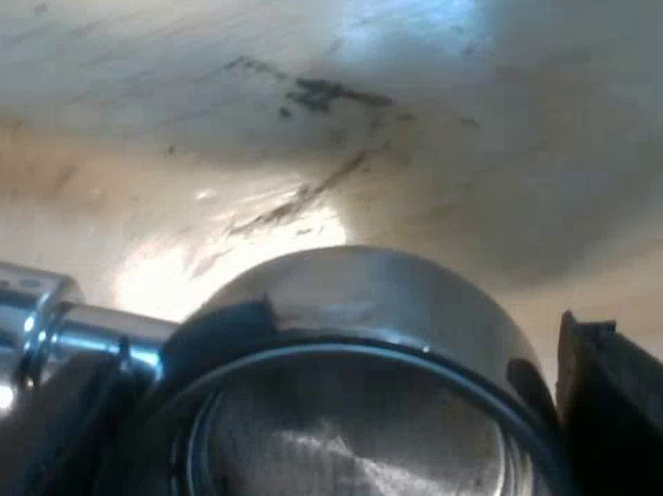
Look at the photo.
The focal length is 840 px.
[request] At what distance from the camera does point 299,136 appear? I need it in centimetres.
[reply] 17.7 cm
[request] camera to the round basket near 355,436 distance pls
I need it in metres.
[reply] 0.126 m
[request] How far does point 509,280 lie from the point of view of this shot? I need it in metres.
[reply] 0.179 m
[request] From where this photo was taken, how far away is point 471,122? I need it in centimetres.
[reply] 16.8 cm
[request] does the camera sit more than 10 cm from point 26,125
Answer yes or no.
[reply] yes
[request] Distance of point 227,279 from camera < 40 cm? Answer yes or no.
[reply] yes
